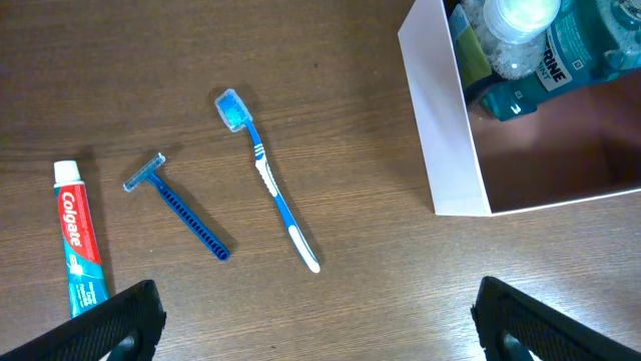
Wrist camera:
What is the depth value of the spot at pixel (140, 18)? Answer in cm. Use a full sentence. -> The spot at pixel (140, 18) is at a depth of 32 centimeters.
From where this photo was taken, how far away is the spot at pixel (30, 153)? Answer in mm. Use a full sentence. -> The spot at pixel (30, 153) sits 302 millimeters from the camera.
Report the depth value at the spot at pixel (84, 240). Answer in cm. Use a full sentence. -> From where the picture was taken, the spot at pixel (84, 240) is about 28 centimeters away.
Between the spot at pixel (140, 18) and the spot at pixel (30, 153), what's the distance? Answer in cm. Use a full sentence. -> Between the spot at pixel (140, 18) and the spot at pixel (30, 153), the distance is 17 centimeters.
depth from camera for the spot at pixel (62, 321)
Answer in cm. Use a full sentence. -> The distance between the lens and the spot at pixel (62, 321) is 29 centimeters.
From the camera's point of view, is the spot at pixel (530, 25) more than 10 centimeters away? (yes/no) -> Yes.
